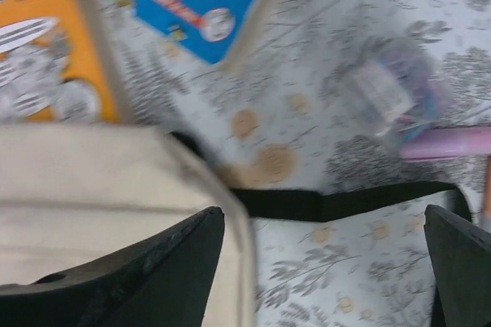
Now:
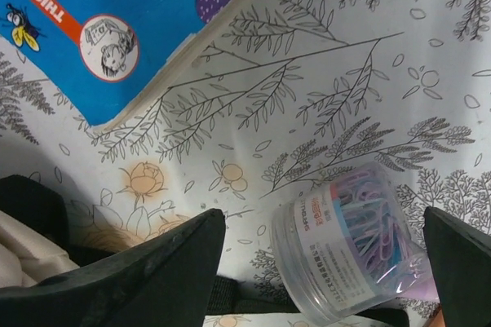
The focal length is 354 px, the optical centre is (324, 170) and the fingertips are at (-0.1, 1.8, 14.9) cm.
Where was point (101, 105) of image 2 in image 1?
[214, 54]
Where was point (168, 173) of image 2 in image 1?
[256, 114]
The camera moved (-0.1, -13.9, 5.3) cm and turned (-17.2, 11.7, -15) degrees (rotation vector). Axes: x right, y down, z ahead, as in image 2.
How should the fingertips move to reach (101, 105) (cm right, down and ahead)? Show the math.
In image 1: (214, 54)
Lens distortion: small
Corrected for the turn = (214, 54) rotated by (17.2, -11.7, 15) degrees = (160, -144)
Disparity in y = -144 - 105 = -249 px
Pixels from centre = -144 - 170 = -314 px
Depth = (focal length × move down - pixels from centre × move ahead) / disparity = (354 × (-13.9) - (-314) × 5.3) / (-249) = (-4920.6 - (-1664.2)) / (-249) = -3256.4 / (-249) = 13.1 cm
Right of the camera = (x - centre x) × depth / focal length = (101 - 324) × 13.1 / 354 = -8.3 cm
Down from the camera = (y - centre y) × depth / focal length = (105 - 170) × 13.1 / 354 = -2.4 cm
Offset = (right, down, depth) - fingertips = (-8.3, -2.4, 13.1) - (-0.1, 1.8, 14.9) = (-8.2, -4.2, -1.8) cm
Would closing now pinch that exact spot? no
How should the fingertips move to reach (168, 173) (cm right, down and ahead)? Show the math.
In image 1: (256, 114)
Lens distortion: small
Corrected for the turn = (256, 114) rotated by (17.2, -11.7, 15) degrees = (201, -41)
Disparity in y = -41 - 173 = -214 px
Pixels from centre = -41 - 170 = -211 px
Depth = (focal length × move down - pixels from centre × move ahead) / disparity = (354 × (-13.9) - (-211) × 5.3) / (-214) = (-4920.6 - (-1118.3)) / (-214) = -3802.3 / (-214) = 17.8 cm
Right of the camera = (x - centre x) × depth / focal length = (168 - 324) × 17.8 / 354 = -7.8 cm
Down from the camera = (y - centre y) × depth / focal length = (173 - 170) × 17.8 / 354 = 0.2 cm
Offset = (right, down, depth) - fingertips = (-7.8, 0.2, 17.8) - (-0.1, 1.8, 14.9) = (-7.7, -1.6, 2.9) cm
Would closing now pinch that exact spot? no
